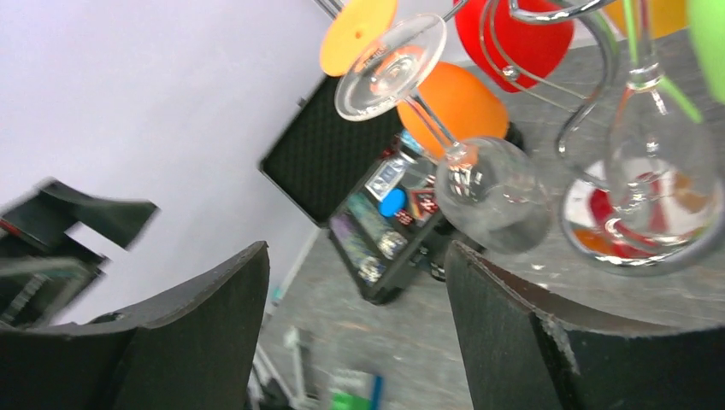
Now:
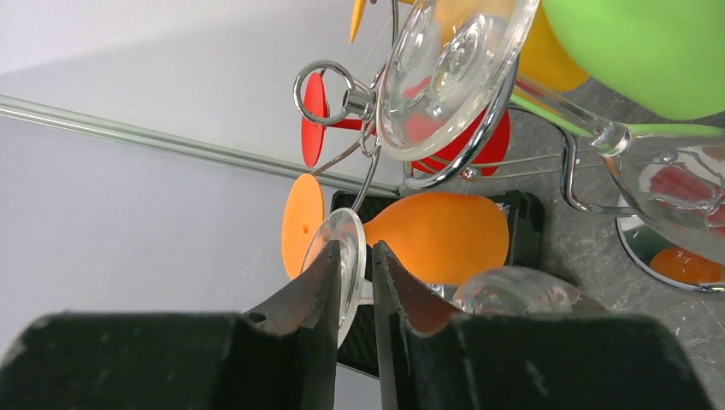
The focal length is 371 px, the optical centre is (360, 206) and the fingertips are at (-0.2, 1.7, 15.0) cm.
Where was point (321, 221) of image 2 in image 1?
[384, 29]
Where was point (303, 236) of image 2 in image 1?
[353, 40]
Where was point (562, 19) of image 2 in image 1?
out of view
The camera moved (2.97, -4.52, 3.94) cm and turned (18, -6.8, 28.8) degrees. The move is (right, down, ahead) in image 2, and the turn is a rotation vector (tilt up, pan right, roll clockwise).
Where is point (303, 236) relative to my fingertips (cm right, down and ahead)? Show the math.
In image 1: (353, 40)
Lens distortion: small
Corrected for the turn = (353, 40) rotated by (-18, 6.8, -28.8) degrees = (349, 174)
Parallax in y = 174 - 236 = -62 px
Pixels from centre = 174 - 206 = -32 px
Depth = (focal length × move down - pixels from centre × move ahead) / parallax = (371 × (-4.52) - (-32) × 3.94) / (-62) = (-1676.92 - (-126.08)) / (-62) = -1550.84 / (-62) = 25.0 cm
Right of the camera = (x - centre x) × depth / focal length = (303 - 360) × 25.0 / 371 = -3.8 cm
Down from the camera = (y - centre y) × depth / focal length = (236 - 206) × 25.0 / 371 = 2.0 cm
From the fingertips = (right, down, depth) - fingertips = (-3.8, 2.0, 25.0) - (-0.2, 1.7, 15.0) = (-3.6, 0.3, 10.0) cm
Between the fingers? no
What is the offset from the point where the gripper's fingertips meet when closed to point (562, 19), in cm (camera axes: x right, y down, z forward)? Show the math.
In image 1: out of view, so can't triangulate
Estimated depth ≈ 17.7 cm
Right of the camera ≈ 9.8 cm
Down from the camera ≈ -9.1 cm
From the fingertips = (right, down, depth) - fingertips = (9.8, -9.1, 17.7) - (-0.2, 1.7, 15.0) = (10.0, -10.8, 2.7) cm
Between the fingers? no
